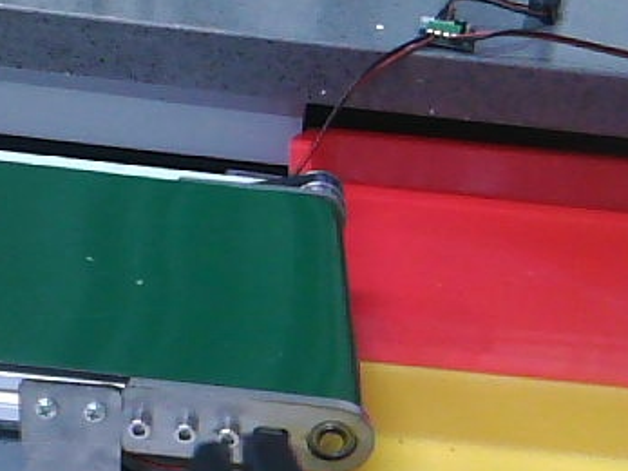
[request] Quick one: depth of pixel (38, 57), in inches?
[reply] 21.5
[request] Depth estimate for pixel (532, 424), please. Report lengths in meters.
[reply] 0.381
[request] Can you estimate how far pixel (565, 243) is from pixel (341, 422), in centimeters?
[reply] 31.4
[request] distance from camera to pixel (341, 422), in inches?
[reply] 11.2
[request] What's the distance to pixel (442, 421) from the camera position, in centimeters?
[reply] 37.9
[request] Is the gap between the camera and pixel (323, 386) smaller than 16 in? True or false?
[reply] True
